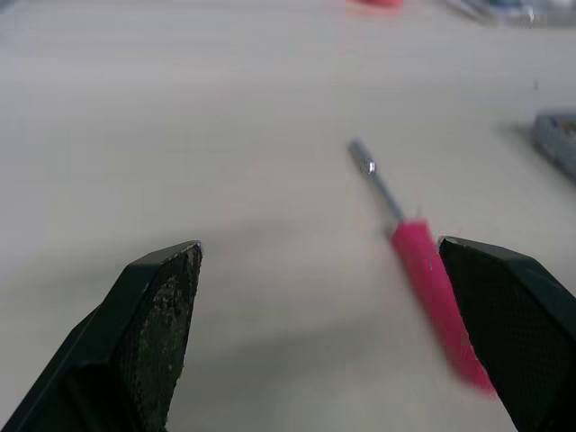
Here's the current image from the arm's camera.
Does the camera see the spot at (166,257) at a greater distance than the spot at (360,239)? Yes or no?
no
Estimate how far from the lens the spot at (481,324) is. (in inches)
3.3 inches.
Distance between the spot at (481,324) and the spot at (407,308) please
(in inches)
My estimate is 3.0 inches.
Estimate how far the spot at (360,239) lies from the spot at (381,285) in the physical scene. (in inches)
It's about 1.2 inches.
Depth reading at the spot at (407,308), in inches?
6.2 inches or so.
